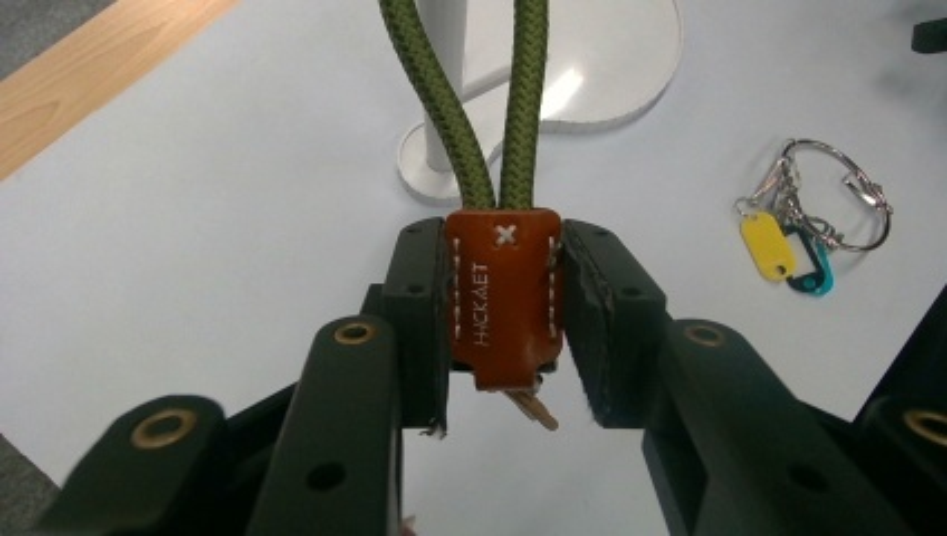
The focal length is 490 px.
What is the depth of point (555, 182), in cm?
33.2
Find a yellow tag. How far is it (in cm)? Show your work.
Pixel: (767, 244)
Edge pixels: (753, 215), (784, 278)
Size in the image = √((784 − 753)² + (278 − 215)²) = 70 px
True size ≈ 4.9 cm
Depth = focal length × true size / size in the image = 490 × 4.9 / 70 = 34.3 cm
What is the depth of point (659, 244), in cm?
32.8
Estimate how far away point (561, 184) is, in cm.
33.2
